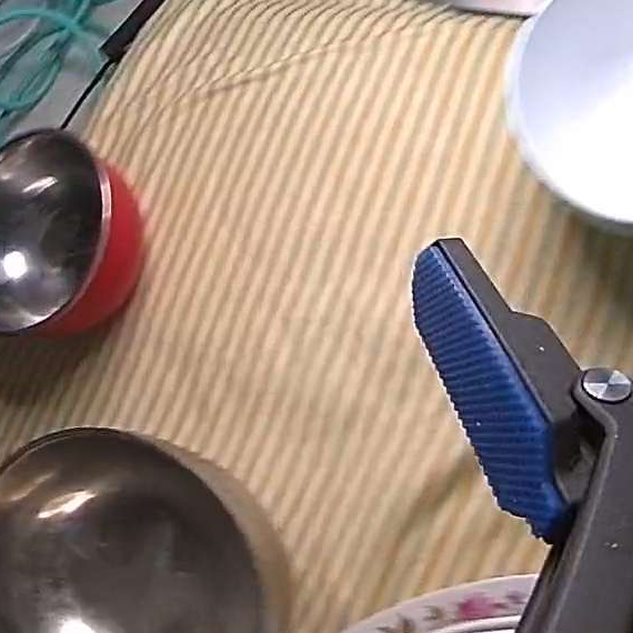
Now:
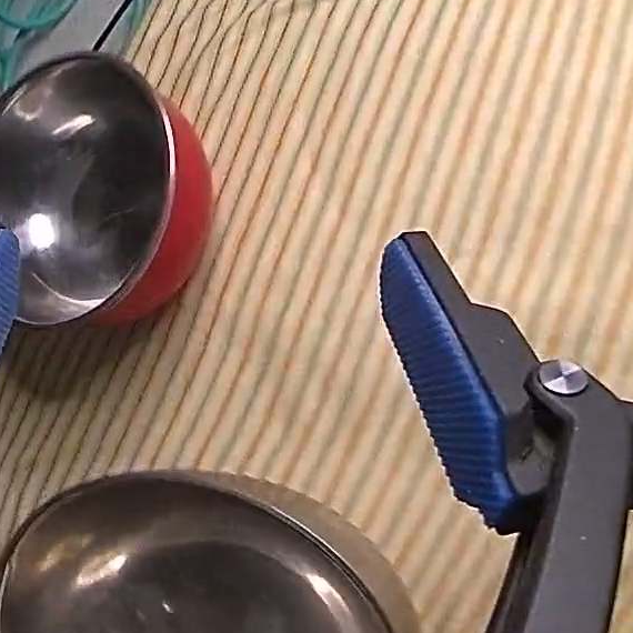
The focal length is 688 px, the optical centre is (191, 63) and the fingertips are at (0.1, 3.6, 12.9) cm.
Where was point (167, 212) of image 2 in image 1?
[103, 246]
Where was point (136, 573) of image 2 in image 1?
[79, 516]
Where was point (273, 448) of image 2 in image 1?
[190, 431]
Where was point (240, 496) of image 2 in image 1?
[161, 453]
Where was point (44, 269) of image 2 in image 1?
[16, 294]
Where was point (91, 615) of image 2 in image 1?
[43, 551]
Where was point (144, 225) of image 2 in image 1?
[90, 259]
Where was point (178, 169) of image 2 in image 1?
[112, 213]
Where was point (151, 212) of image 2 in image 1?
[94, 248]
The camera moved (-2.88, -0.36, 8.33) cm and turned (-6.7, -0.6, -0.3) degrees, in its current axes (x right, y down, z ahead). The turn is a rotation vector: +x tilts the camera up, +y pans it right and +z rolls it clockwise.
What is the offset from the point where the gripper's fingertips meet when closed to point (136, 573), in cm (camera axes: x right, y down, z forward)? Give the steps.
Match in image 1: (79, 516)
Lens distortion: too large to triangulate
Depth ≈ 17.4 cm
Right of the camera ≈ -1.8 cm
Down from the camera ≈ 16.3 cm
Offset = (right, down, depth) - fingertips = (-1.8, 16.3, 17.4) - (0.1, 3.6, 12.9) = (-1.9, 12.7, 4.5) cm
Between the fingers? no
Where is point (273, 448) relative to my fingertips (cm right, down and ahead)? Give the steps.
Match in image 1: (190, 431)
Lens distortion: large, but it mostly cancels out here
Without the rotation = (190, 431) rotated by (6.7, 0.6, 0.3) degrees = (195, 333)
Shift in y = 333 - 448 = -115 px
Pixels from centre = 333 - 63 = 270 px
Depth = (focal length * move down - pixels from centre * move ahead) / shift = (688 * (-0.36) - 270 * 8.33) / (-115) = (-247.68 - 2249.1) / (-115) = -2496.78 / (-115) = 21.7 cm
Right of the camera ≈ 2.9 cm
Down from the camera ≈ 13.8 cm
Offset = (right, down, depth) - fingertips = (2.9, 13.8, 21.7) - (0.1, 3.6, 12.9) = (2.8, 10.2, 8.8) cm
Between the fingers? no
